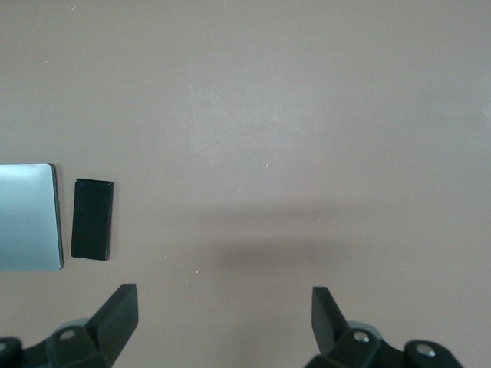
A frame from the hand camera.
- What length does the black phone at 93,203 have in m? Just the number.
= 0.154
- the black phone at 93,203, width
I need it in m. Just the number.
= 0.074
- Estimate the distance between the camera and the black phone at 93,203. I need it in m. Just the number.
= 0.567
